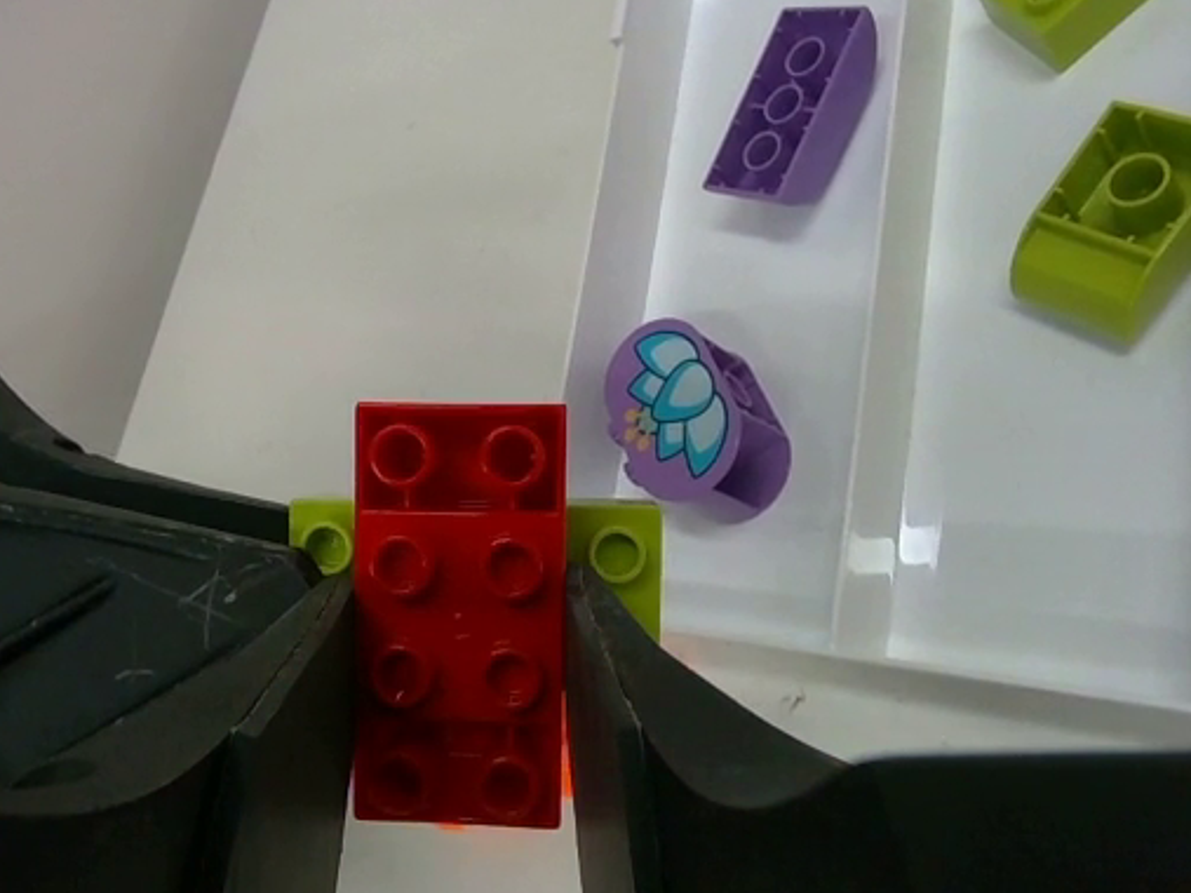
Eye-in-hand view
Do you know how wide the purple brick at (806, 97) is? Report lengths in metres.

0.038 m

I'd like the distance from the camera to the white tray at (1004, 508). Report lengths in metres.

0.239 m

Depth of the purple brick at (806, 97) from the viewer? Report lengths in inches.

11.4 in

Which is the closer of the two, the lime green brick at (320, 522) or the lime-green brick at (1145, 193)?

The lime green brick

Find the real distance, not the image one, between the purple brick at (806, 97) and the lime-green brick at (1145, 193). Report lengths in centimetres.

10.4 cm

